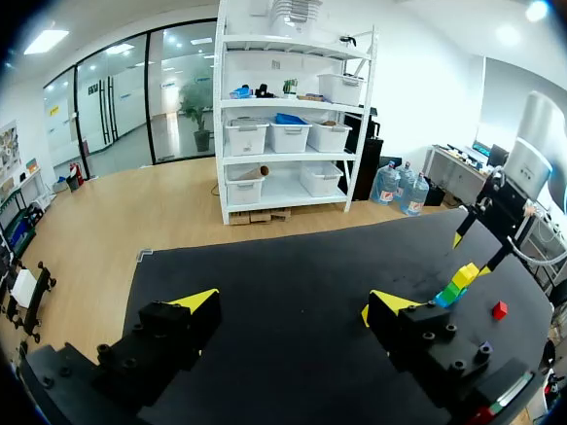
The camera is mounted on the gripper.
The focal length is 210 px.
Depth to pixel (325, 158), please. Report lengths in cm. roughly 155.2 centimetres
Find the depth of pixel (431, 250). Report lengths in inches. roughly 17.3 inches
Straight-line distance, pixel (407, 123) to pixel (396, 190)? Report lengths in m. roughly 0.915 metres
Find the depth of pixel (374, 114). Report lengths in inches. roughly 68.0 inches
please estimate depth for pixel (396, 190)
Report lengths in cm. roughly 198.2 centimetres
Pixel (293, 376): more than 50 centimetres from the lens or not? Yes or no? no
